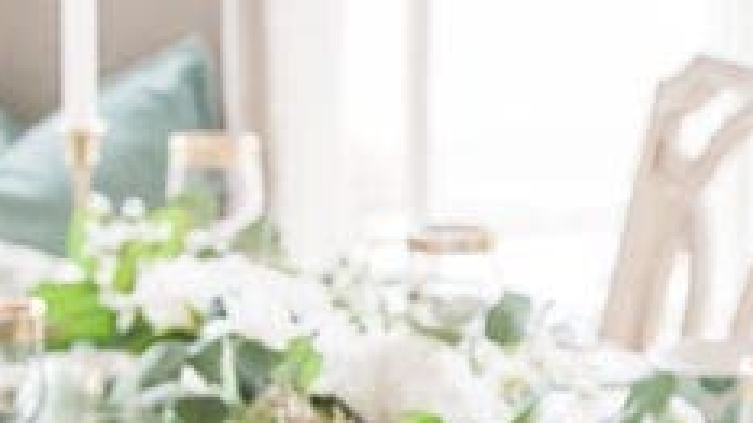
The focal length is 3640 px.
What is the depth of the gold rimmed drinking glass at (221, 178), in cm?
296.7
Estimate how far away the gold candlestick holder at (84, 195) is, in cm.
267.4
